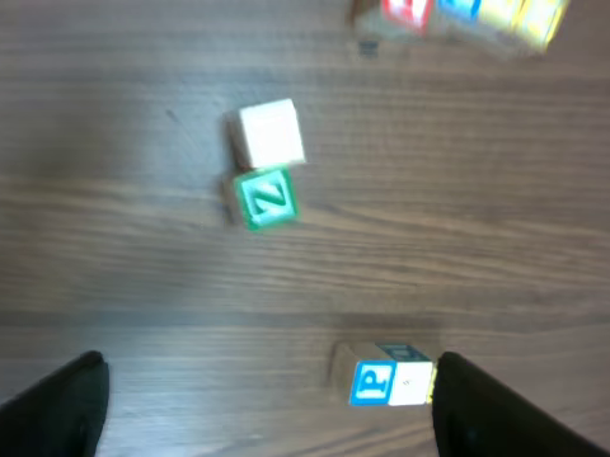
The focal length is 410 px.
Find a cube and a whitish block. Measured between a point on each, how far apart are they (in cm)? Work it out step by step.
Cube: pixel (264, 189), depth ≈ 22.2 cm
Whitish block: pixel (267, 126), depth ≈ 21.6 cm
Difference in the image plane ≈ 3.3 cm
Depth difference = 22.2 − 21.6 = 0.6 cm
Distance = √(difference in the image plane² + depth difference²) = √(3.3² + 0.6²) = 3.4 cm
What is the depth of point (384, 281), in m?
0.293
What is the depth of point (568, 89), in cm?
31.7
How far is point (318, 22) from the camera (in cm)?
24.6
